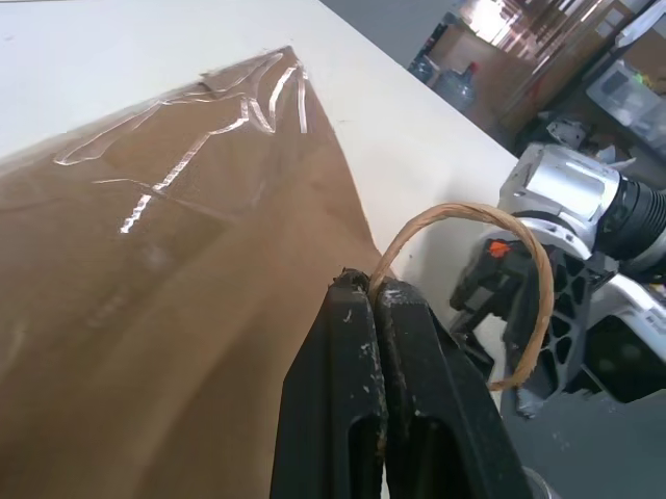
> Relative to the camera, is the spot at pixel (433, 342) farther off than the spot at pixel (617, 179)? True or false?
False
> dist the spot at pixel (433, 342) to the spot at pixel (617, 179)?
25.7 cm
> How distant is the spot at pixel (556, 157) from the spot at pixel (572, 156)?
1.3 cm
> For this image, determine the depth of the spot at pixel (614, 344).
20.1 cm
